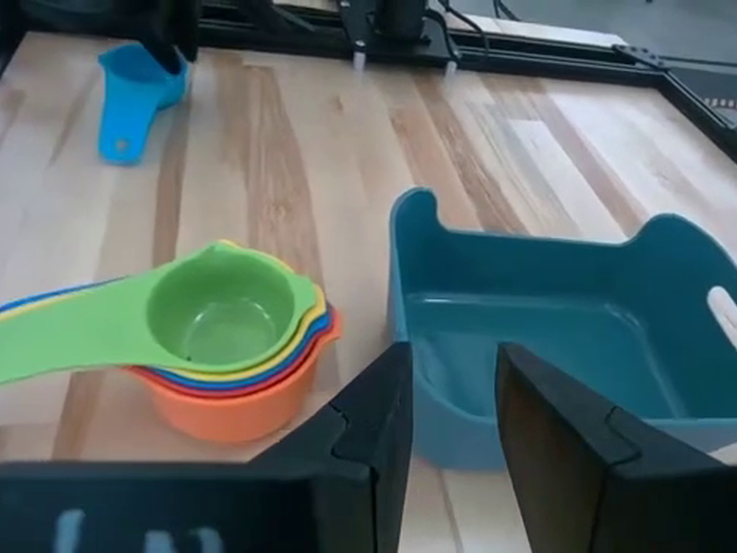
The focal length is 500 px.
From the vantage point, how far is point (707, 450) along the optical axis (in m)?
0.234

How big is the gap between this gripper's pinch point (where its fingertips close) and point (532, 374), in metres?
0.025

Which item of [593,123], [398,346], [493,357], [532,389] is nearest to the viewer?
[532,389]

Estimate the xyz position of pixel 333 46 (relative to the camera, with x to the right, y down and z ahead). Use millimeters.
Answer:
(-36, -247, 542)

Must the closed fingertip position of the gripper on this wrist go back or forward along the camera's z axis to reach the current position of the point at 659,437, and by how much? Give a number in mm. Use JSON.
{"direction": "back", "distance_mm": 46}

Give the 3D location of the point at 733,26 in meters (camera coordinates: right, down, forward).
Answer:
(2.836, -1.946, 3.648)

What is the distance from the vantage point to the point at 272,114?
45.0cm

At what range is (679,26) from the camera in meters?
3.386

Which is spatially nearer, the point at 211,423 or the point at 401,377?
the point at 401,377

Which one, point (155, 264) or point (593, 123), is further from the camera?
point (593, 123)

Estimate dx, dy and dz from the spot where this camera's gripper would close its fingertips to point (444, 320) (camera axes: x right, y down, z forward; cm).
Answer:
(2.9, 0.8, 20.3)

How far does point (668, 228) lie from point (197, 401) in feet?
0.927

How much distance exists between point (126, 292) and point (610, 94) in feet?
2.031

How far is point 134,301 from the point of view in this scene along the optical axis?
212mm

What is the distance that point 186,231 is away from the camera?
335 millimetres

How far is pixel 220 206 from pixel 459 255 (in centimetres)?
17.0

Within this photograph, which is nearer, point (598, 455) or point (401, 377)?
point (598, 455)

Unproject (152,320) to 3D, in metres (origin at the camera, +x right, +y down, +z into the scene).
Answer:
(-0.088, 0.018, 0.212)

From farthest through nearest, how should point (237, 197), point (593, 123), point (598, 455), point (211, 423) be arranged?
point (593, 123), point (237, 197), point (211, 423), point (598, 455)

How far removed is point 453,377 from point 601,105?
0.466 meters

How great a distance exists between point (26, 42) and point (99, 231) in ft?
0.880

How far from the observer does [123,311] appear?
207 millimetres

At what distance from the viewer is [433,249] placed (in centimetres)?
29.9

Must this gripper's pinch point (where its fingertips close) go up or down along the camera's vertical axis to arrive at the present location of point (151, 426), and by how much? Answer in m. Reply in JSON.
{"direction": "down", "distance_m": 0.052}

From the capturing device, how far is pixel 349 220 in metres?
0.367

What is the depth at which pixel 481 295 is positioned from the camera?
324 mm

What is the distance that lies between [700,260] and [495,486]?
18.5 cm
